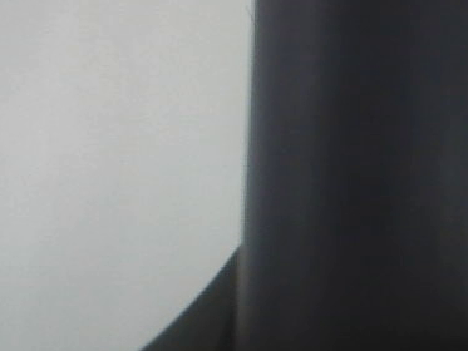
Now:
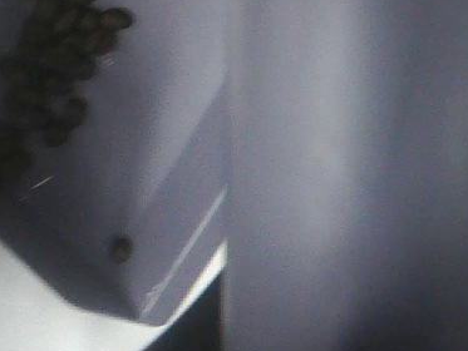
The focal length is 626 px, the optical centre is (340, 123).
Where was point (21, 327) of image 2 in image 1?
out of view
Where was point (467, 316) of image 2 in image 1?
on the gripper
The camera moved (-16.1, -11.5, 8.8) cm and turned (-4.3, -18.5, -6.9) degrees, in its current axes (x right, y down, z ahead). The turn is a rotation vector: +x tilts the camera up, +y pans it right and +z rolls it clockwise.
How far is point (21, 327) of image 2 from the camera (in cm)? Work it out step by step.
In image 1: out of view, so can't triangulate
Depth by eye ≈ 28.1 cm
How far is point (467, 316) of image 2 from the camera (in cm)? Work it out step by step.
In image 1: it moves with the camera, so can't triangulate
Depth by eye ≈ 8.8 cm
